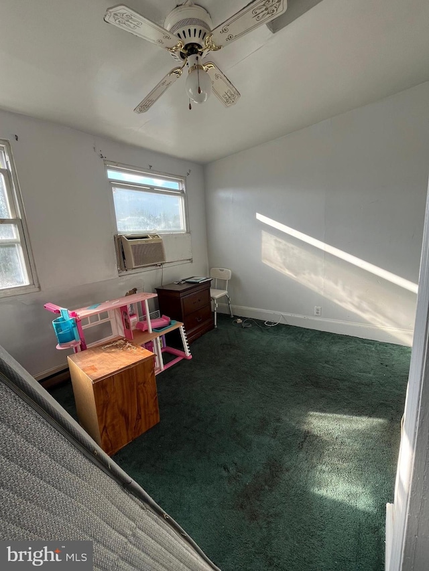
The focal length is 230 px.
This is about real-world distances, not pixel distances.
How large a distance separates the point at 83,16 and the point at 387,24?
1.75 metres

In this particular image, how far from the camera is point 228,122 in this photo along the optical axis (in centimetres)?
243

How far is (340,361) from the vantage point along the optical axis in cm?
238

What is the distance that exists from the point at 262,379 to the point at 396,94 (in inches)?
119

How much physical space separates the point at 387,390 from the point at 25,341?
3.20 m

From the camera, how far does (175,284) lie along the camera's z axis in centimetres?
317

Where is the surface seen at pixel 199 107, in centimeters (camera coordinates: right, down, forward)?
(-14, -160, 208)

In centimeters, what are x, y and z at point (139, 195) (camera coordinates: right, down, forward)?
(-97, -118, 300)

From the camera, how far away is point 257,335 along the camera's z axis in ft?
10.1

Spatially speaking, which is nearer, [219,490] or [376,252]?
[219,490]

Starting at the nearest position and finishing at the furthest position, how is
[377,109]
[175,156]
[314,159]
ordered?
[377,109] → [314,159] → [175,156]

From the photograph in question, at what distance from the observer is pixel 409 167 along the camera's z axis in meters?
2.29

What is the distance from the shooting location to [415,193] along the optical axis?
7.52 ft

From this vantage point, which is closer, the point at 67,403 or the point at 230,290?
the point at 67,403

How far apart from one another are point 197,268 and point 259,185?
1575 mm

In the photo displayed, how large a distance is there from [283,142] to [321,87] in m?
1.00

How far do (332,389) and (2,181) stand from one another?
334 cm

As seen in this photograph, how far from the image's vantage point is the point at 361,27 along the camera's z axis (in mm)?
1409

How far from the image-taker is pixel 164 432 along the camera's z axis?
1639 mm

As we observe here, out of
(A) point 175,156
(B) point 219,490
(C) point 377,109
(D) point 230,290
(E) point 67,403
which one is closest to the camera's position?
(B) point 219,490

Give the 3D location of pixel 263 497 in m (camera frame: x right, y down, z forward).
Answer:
(0.26, 1.12, 1.21)

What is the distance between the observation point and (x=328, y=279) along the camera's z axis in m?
2.92

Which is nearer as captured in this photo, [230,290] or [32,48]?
[32,48]
